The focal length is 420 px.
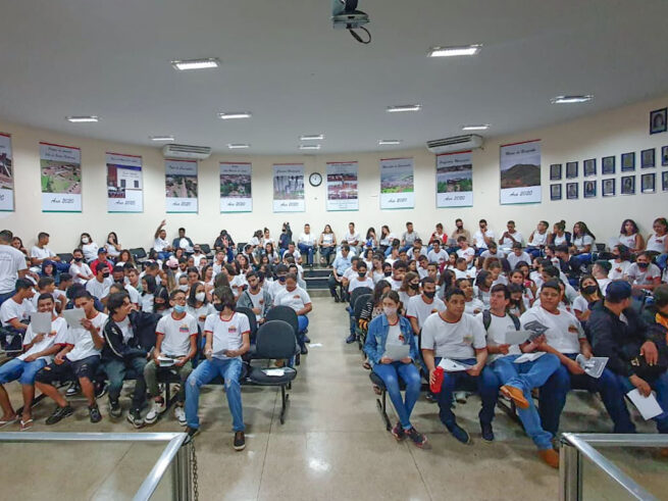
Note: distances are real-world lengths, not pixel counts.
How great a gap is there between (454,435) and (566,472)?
213 centimetres

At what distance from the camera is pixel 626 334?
12.3 feet

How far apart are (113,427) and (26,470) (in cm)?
88

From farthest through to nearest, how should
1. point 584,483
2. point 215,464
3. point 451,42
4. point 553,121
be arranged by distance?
1. point 553,121
2. point 451,42
3. point 215,464
4. point 584,483

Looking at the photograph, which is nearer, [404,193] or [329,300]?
[329,300]

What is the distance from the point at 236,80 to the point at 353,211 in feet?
27.2

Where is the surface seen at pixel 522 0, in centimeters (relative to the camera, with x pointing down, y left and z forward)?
(-264, -196, 461)

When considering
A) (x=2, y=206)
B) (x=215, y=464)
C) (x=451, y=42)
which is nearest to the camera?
(x=215, y=464)

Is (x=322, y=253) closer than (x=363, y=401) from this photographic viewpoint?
No

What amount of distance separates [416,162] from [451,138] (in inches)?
68.1

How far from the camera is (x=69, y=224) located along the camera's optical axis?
1012 centimetres

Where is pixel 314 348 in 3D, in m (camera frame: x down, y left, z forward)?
(1.48, 0.32, 6.30)

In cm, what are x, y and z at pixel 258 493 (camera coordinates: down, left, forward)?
(173, 55, 292)

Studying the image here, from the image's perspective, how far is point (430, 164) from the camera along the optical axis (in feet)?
45.6

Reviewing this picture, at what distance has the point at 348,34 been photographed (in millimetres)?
5210

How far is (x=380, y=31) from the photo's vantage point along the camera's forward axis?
5.15 meters

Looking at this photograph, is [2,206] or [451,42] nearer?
[451,42]

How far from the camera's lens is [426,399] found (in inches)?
180

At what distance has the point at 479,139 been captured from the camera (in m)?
12.4

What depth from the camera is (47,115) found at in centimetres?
819

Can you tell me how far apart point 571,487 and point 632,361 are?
94.5 inches

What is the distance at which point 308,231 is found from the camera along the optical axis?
1369 centimetres

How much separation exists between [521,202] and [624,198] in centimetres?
272
